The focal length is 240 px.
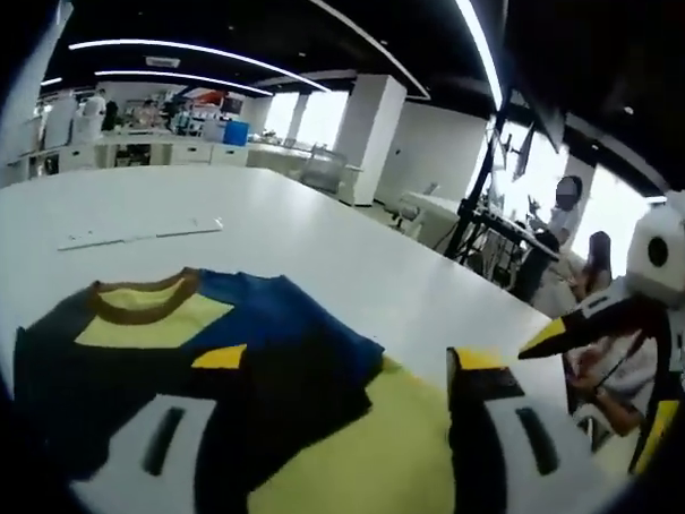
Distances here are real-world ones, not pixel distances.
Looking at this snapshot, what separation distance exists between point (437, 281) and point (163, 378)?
1.414ft

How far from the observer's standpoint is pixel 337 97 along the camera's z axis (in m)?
5.03

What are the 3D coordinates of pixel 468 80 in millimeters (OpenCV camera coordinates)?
(2110, -2961, 2789)

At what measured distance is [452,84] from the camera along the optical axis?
3.17 metres

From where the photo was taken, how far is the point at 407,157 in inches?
188.50

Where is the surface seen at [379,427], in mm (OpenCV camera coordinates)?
(27, 127, 144)

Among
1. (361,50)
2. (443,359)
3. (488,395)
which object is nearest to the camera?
(488,395)

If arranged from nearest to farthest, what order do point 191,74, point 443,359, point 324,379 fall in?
point 324,379 < point 443,359 < point 191,74

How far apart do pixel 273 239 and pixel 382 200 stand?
5.16 meters

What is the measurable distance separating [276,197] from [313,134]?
5.73 m

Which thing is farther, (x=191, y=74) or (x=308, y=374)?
(x=191, y=74)

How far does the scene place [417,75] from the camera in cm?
330.2

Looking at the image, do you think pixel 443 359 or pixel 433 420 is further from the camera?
pixel 443 359

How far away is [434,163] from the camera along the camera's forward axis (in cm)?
448.3

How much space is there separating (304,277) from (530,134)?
63.22 inches

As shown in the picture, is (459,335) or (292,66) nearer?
(459,335)

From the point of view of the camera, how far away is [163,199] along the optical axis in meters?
0.39

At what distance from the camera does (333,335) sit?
205mm

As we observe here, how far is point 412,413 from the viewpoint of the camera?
15.9 cm

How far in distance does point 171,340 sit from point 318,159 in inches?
112.37

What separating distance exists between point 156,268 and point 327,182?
2565mm

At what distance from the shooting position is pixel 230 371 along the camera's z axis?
0.247 feet

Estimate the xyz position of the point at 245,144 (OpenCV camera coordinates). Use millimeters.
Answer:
(-1056, -1201, 2214)
